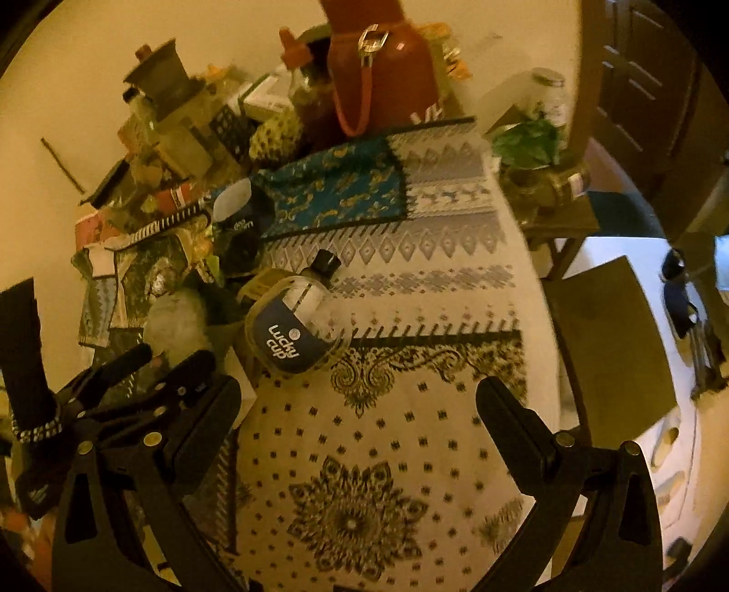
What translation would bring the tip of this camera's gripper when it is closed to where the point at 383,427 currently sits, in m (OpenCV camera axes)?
(0.018, 0.052, 0.053)

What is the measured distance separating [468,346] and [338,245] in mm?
145

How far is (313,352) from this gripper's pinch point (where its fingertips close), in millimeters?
71

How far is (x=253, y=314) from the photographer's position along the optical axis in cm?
20.1

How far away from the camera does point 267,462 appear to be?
7.62 inches

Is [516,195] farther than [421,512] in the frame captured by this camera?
Yes

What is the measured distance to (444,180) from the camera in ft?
0.819

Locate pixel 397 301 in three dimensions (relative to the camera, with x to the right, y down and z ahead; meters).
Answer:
(0.032, 0.000, 0.217)

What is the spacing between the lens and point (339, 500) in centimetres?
16.8

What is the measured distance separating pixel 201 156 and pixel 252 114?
102 millimetres

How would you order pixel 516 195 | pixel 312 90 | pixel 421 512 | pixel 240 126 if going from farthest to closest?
pixel 516 195, pixel 240 126, pixel 312 90, pixel 421 512

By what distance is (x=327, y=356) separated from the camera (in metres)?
0.215

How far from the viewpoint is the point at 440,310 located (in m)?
0.204

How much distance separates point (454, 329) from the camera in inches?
7.64

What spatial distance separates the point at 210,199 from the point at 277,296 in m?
0.208

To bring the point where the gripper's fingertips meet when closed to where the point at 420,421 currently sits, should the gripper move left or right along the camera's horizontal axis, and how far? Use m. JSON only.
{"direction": "right", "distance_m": 0.043}

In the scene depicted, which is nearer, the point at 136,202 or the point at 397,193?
the point at 397,193

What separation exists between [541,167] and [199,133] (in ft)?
1.869

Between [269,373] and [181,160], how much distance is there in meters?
0.369

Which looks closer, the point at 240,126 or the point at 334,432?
the point at 334,432

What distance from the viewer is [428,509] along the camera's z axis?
147 mm

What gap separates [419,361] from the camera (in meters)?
0.192

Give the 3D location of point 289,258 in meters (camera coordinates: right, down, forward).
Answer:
(-0.066, -0.041, 0.267)

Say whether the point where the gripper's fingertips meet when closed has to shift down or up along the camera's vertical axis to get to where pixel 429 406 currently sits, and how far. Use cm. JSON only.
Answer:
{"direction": "down", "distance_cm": 3.6}

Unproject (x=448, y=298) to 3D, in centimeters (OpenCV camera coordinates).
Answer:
(7.0, -0.2, 20.5)

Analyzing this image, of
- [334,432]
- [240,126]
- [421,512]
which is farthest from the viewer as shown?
[240,126]

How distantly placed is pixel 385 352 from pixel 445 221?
12.6cm
